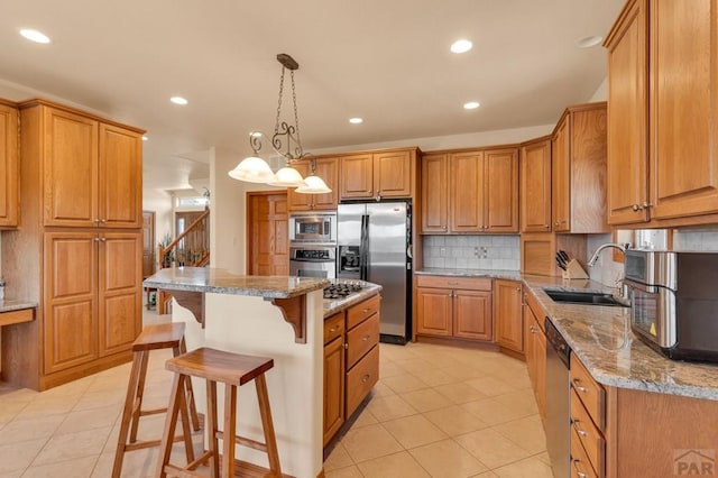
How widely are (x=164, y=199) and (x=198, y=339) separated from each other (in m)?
8.47

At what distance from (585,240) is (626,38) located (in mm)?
2359

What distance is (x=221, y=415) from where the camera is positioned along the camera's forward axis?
200 centimetres

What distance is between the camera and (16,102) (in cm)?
281

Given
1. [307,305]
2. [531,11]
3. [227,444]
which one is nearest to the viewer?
[227,444]

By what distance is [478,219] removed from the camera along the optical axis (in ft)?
13.9

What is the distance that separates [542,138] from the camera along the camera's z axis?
3.59m

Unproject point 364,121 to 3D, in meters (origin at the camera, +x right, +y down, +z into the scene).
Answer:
(0.06, -1.40, 4.04)

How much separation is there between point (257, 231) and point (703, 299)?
560 centimetres

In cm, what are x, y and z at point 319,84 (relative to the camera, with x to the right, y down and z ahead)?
(-36, -139, 304)

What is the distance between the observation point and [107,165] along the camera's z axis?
3264mm

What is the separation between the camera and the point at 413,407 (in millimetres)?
2629

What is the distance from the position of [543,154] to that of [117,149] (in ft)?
14.3

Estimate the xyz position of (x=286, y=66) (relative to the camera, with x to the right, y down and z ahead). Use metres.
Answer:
(-0.57, -1.35, 2.66)

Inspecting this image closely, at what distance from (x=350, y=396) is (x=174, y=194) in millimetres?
9227

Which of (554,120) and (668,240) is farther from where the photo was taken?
(554,120)

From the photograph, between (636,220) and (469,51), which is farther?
(469,51)

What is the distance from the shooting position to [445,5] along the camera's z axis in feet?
6.56

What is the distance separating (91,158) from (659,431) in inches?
165

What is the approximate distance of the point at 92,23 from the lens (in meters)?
2.16

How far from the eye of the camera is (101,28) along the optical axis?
2.22m

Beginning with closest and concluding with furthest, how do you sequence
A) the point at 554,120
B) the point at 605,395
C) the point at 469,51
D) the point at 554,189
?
the point at 605,395 → the point at 469,51 → the point at 554,189 → the point at 554,120

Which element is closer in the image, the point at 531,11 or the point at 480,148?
the point at 531,11
